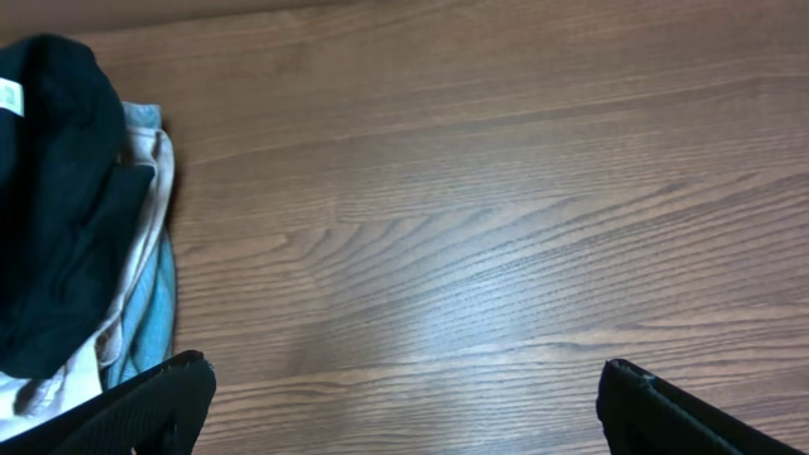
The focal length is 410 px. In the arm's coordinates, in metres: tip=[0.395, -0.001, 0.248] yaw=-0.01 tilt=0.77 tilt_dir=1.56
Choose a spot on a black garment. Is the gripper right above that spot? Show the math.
Black garment: at (71, 195)
Where the gripper would land: (402, 366)
Offset right in the picture ~ -0.209 m
Offset up in the picture ~ 0.101 m
Picture right, in the arm's axes = (cos(yaw), sin(yaw)) = (cos(-0.01), sin(-0.01)) = (1.000, -0.010)
Picture up, in the arm's axes = (-sin(yaw), cos(yaw)) = (0.010, 1.000)
Move = offset right * picture right + offset up * picture up = -0.209 * (1.000, -0.010) + 0.101 * (0.010, 1.000) = (-0.208, 0.103) m
New position = tip + move = (0.395, -0.001) + (-0.208, 0.103) = (0.187, 0.102) m
Length of the move = sqrt((-0.208)**2 + 0.103**2) = 0.232 m
Lined up (within 0.02 m)? 0.232 >= 0.02, so no
